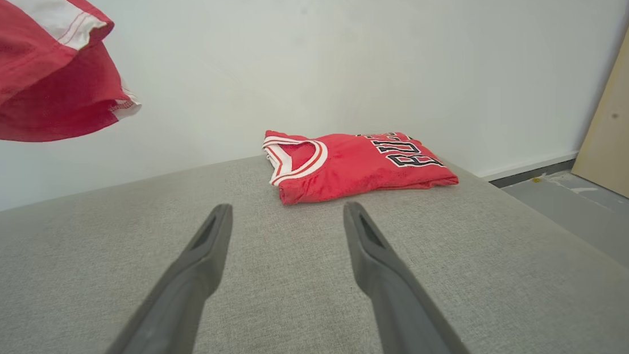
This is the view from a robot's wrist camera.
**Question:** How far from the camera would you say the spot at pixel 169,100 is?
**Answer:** 537mm

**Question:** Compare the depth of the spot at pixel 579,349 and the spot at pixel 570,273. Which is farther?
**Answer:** the spot at pixel 570,273

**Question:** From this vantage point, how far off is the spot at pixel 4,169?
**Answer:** 485mm

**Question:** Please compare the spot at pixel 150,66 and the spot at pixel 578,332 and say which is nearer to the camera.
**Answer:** the spot at pixel 578,332

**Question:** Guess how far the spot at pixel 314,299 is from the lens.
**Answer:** 203mm

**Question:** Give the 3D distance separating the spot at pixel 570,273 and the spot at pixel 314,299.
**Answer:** 205mm

